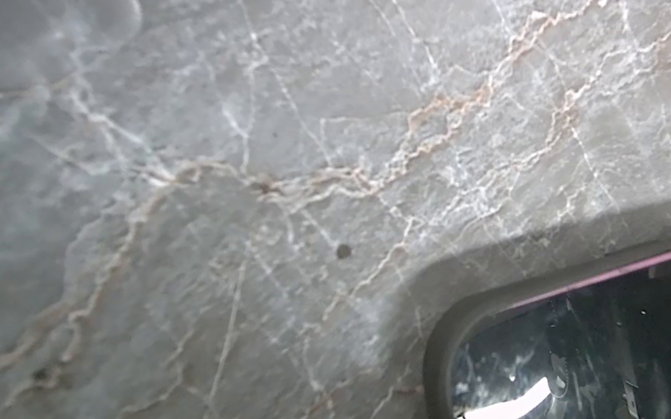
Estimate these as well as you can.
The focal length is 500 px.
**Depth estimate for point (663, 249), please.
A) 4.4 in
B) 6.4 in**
A) 4.4 in

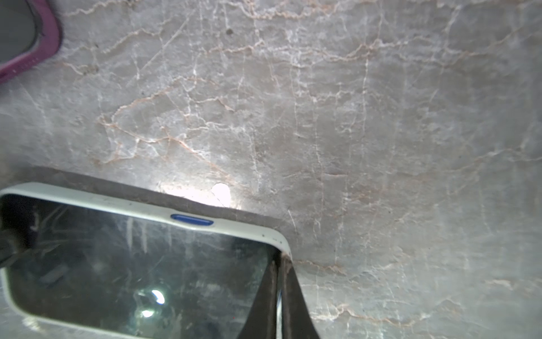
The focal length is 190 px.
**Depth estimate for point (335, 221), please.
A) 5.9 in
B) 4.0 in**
B) 4.0 in

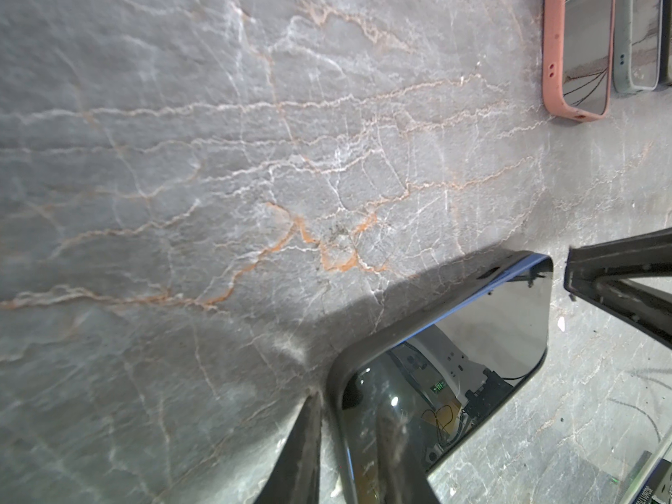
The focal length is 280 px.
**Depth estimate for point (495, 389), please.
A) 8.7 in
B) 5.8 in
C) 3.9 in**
B) 5.8 in

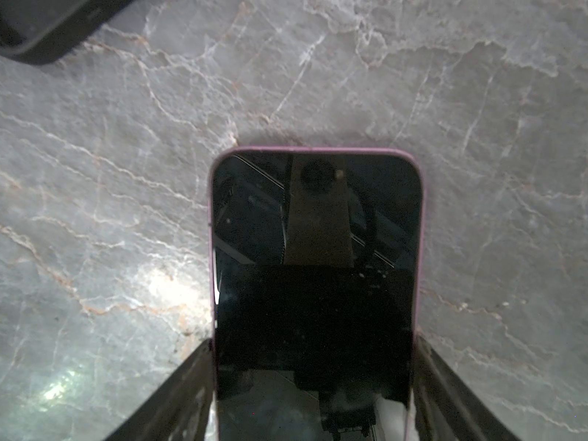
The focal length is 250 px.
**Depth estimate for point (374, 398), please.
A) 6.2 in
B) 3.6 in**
B) 3.6 in

